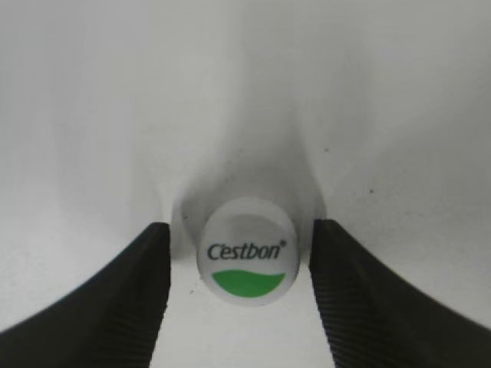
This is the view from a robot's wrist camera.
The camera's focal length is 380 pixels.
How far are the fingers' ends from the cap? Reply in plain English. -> About 2.1cm.
